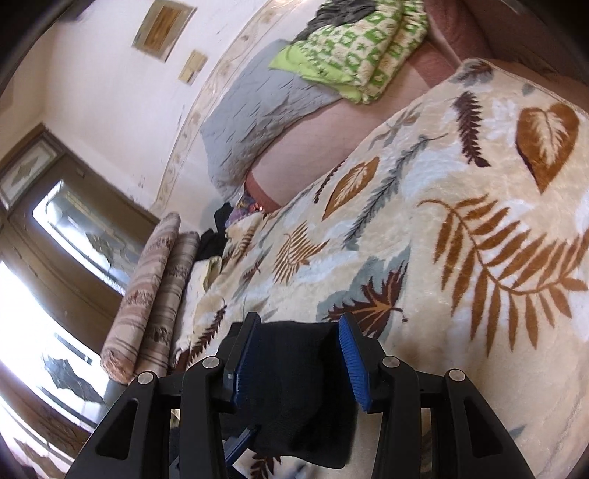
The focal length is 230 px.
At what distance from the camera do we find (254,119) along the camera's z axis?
0.588 metres

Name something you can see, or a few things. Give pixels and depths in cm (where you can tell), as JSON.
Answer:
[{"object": "green patterned cloth", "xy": [353, 55]}, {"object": "grey quilt", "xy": [258, 122], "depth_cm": 59.1}, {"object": "leaf-print blanket", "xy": [460, 206], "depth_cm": 16.1}]

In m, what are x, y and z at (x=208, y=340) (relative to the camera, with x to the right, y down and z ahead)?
(-0.224, 0.204, 0.529)

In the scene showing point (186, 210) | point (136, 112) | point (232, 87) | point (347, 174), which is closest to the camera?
point (347, 174)

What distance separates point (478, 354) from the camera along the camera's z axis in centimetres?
10.6

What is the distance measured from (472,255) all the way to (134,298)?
0.857 meters

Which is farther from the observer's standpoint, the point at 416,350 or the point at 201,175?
the point at 201,175

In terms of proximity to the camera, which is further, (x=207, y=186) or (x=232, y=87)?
(x=207, y=186)

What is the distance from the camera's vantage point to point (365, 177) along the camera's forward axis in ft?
1.297

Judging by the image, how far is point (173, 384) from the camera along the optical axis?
0.065m

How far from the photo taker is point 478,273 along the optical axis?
13.5cm

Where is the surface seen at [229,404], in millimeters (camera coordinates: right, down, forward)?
(-22, 47, 62)

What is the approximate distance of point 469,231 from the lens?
15.1cm

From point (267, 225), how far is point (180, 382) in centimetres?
67.4

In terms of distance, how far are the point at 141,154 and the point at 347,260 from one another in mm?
1489

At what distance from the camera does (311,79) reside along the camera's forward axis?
441mm

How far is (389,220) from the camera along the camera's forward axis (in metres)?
0.273

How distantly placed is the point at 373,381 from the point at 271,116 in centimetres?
69.2
